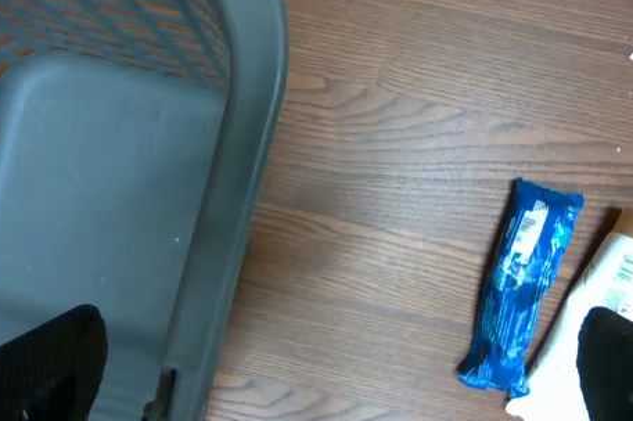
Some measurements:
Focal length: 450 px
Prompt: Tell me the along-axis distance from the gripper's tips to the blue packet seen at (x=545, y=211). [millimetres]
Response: The blue packet seen at (x=545, y=211): 261 millimetres.

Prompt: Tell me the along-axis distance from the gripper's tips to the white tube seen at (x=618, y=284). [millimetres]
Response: The white tube seen at (x=618, y=284): 225 millimetres.

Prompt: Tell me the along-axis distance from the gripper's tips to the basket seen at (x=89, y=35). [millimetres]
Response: The basket seen at (x=89, y=35): 272 millimetres.

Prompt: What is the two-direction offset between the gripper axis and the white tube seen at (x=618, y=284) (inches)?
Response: It's 9.3 inches right and 7.0 inches down.

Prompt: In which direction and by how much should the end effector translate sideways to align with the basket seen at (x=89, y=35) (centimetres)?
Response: Approximately 18.3 centimetres left.

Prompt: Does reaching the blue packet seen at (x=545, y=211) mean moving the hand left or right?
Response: Right!

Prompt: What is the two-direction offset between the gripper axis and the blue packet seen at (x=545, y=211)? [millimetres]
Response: Shift 179 millimetres right and 126 millimetres down.

